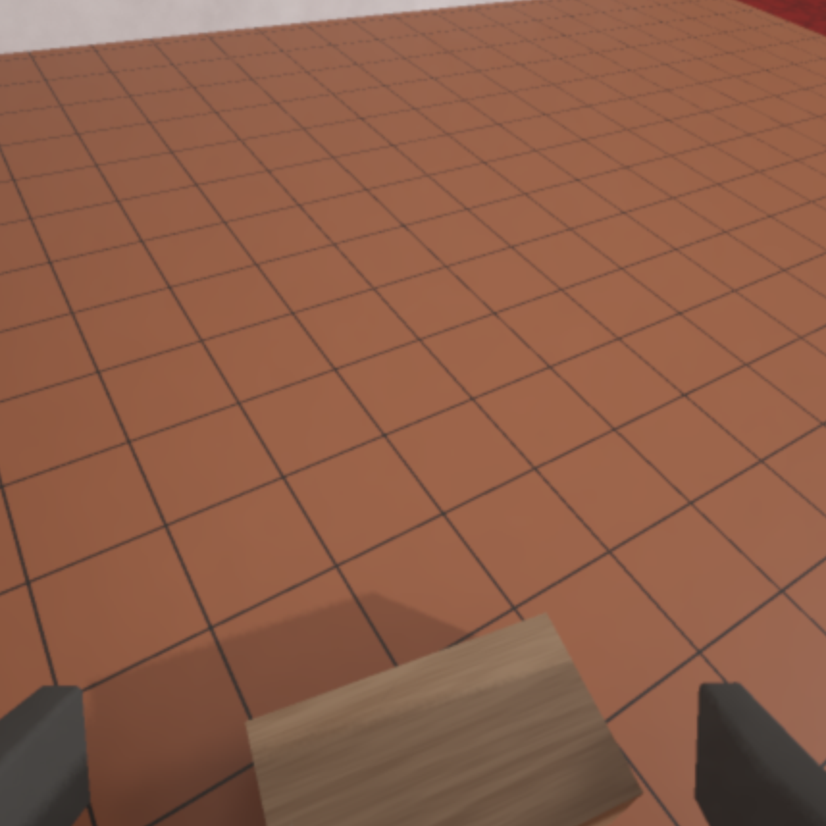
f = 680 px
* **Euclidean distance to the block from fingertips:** 0.9cm
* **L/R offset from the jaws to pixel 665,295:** right 8.6cm
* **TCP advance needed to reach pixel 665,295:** 13.9cm
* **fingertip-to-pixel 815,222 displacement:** right 16.5cm, up 11.1cm, forward 19.1cm
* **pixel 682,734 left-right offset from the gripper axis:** right 5.7cm
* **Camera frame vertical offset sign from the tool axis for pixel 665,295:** up
